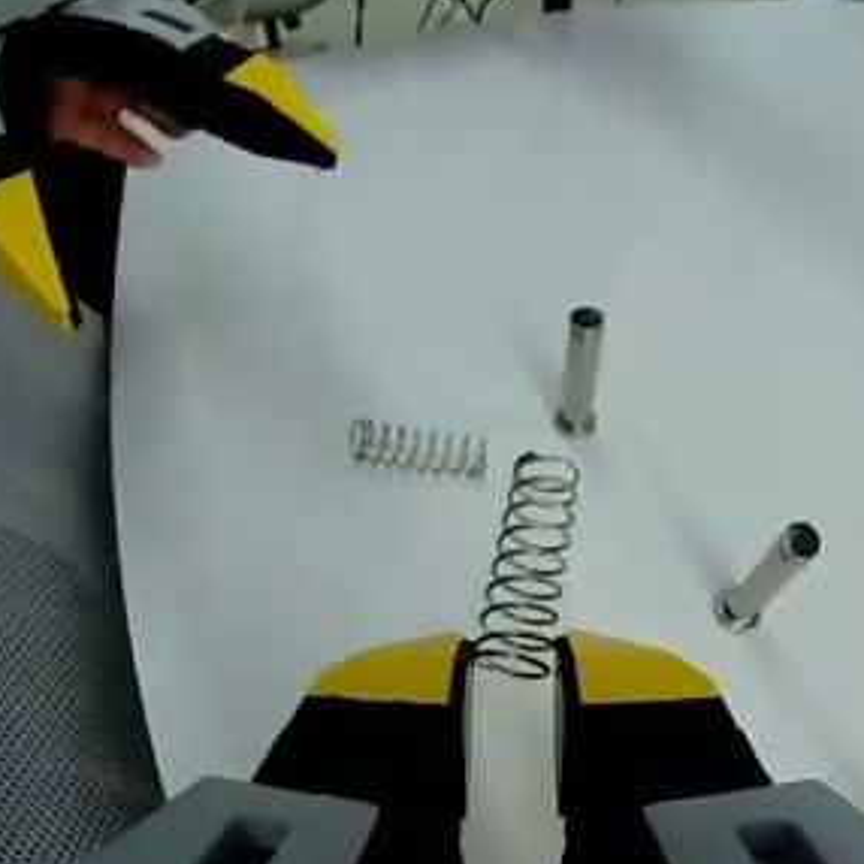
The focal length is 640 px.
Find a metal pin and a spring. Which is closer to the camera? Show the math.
Metal pin: at (738, 611), depth ≈ 19.0 cm
Spring: at (382, 445), depth ≈ 24.9 cm
Compare the depths: 19.0 < 24.9
Closer to the camera: metal pin
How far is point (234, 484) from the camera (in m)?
0.24
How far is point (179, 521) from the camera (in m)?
0.23
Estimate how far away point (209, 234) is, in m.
0.35
